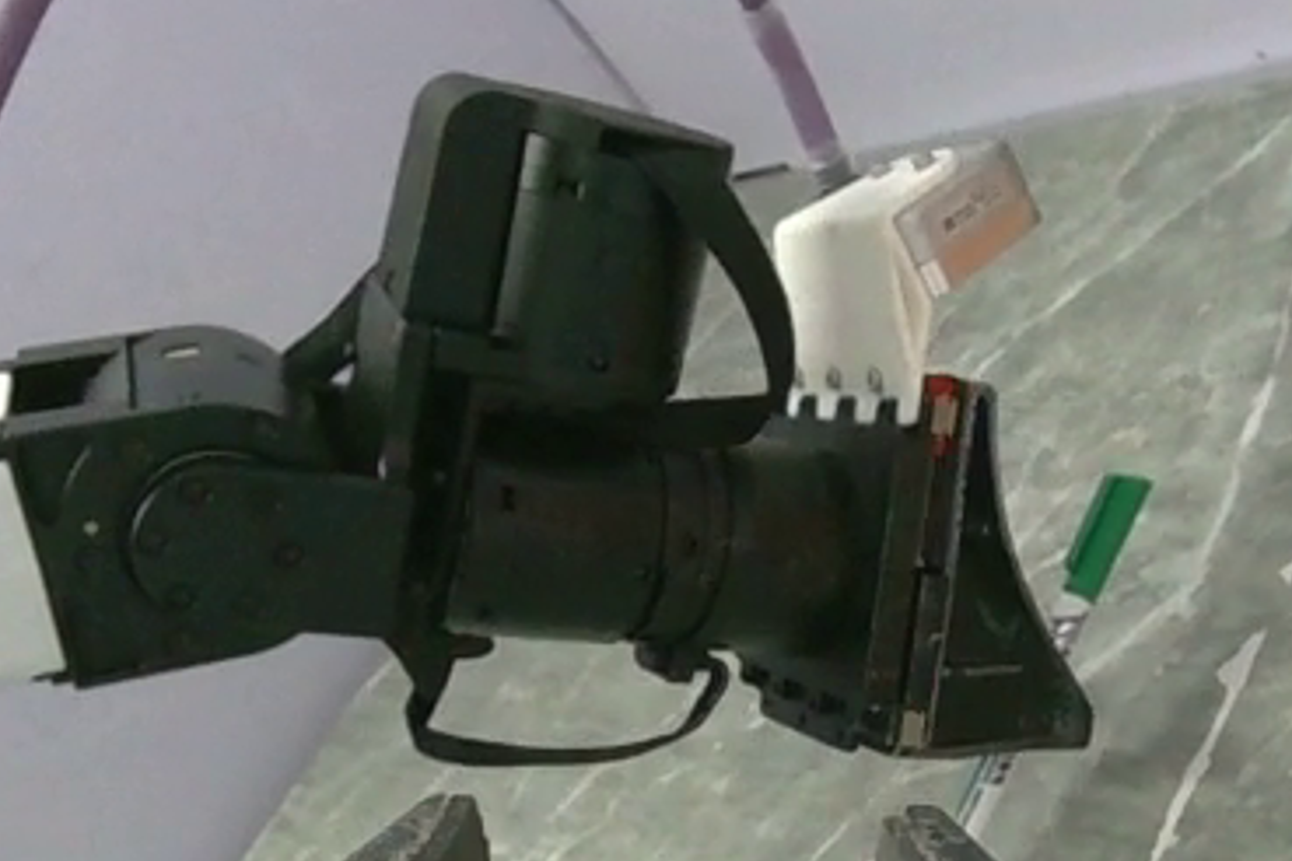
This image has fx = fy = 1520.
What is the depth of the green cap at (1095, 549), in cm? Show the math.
Actual size ≈ 4.2 cm
Edges: (1074, 594), (1129, 477)
Size in pixels = √((1129 − 1074)² + (594 − 477)²) = 129 px
Distance from the camera = focal length × actual size / size in pixels = 1520 × 4.2 / 129 = 49.5 cm
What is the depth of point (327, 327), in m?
0.338
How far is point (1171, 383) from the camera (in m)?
0.559
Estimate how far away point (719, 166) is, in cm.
32.5
